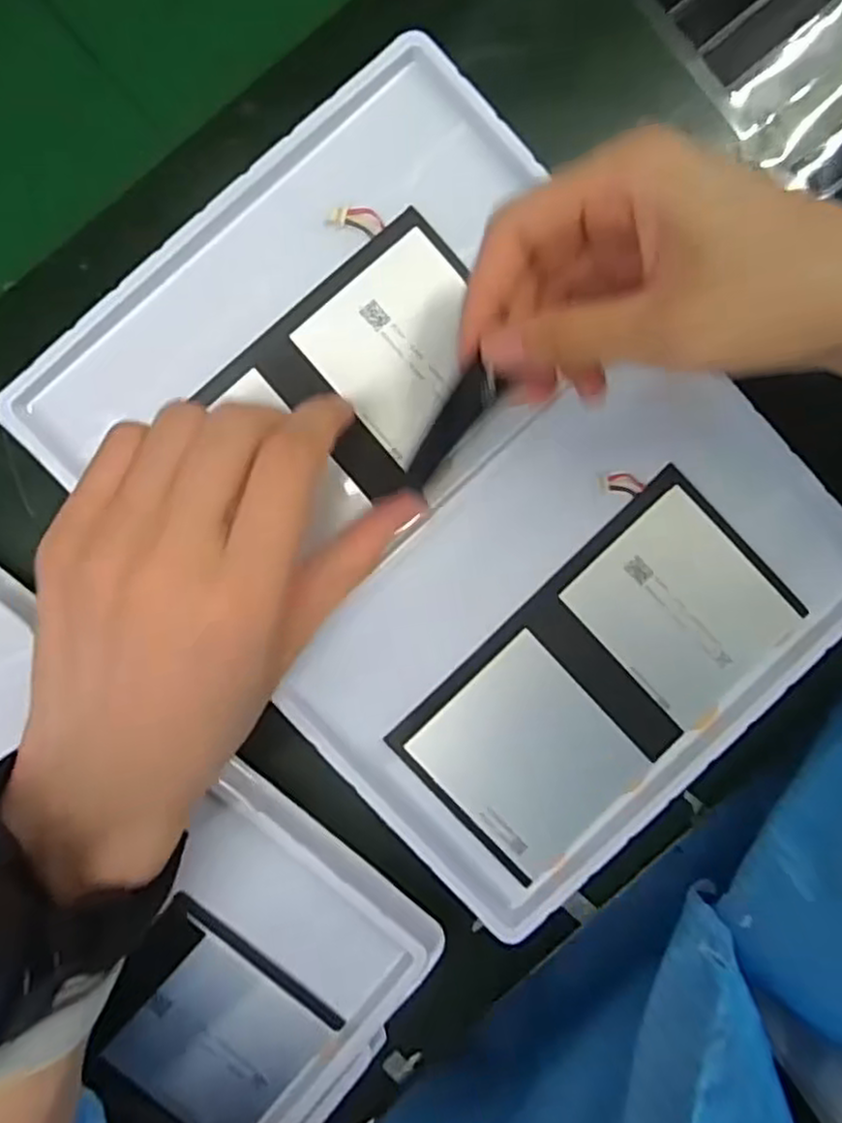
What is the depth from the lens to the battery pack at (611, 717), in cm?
31.5
